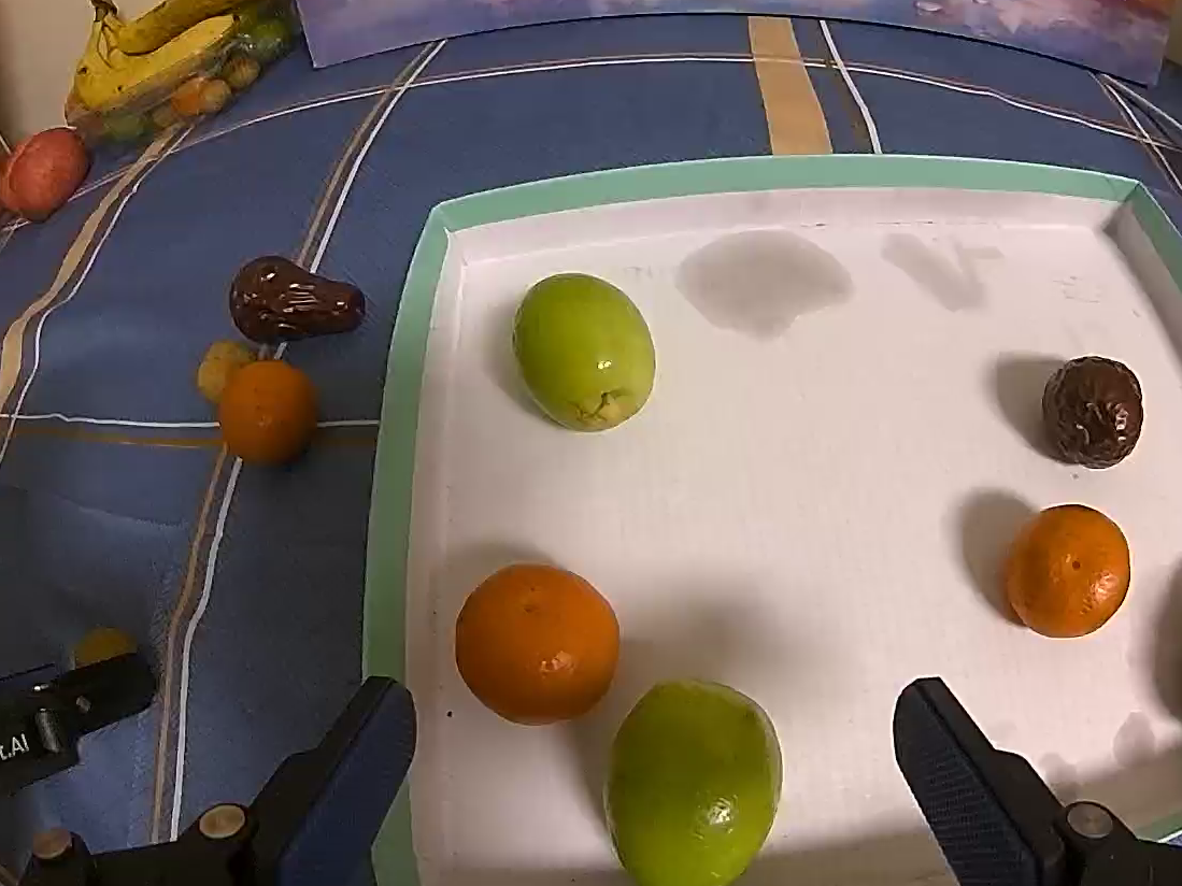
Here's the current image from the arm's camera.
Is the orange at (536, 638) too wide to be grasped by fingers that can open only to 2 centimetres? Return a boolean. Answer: true
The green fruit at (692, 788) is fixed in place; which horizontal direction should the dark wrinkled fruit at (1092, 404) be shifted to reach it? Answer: left
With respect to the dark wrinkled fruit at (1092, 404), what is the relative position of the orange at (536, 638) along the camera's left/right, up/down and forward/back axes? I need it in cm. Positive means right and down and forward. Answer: [-14.9, 5.7, -1.8]
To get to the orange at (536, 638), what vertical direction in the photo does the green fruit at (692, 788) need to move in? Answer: up
